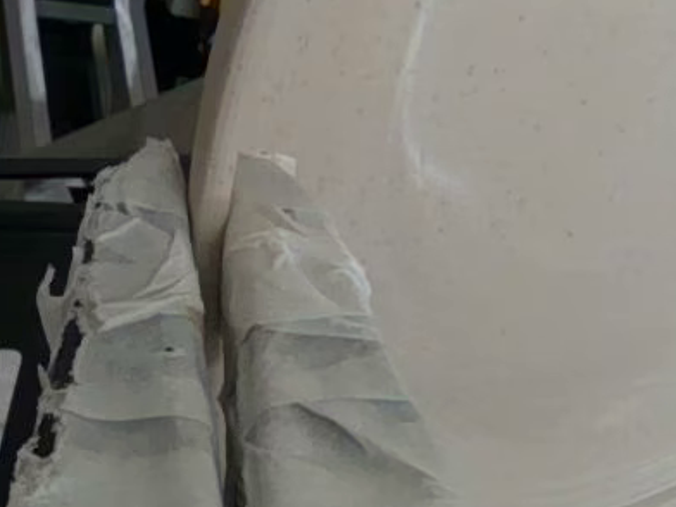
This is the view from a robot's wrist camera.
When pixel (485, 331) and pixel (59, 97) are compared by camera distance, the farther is pixel (59, 97).
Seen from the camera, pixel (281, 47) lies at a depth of 13cm.
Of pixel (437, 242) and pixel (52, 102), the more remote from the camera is pixel (52, 102).
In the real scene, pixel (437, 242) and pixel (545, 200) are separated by 2cm, point to point.
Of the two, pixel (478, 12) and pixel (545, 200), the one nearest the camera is pixel (478, 12).
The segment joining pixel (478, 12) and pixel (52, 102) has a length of 78cm.
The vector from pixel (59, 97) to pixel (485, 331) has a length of 77cm.
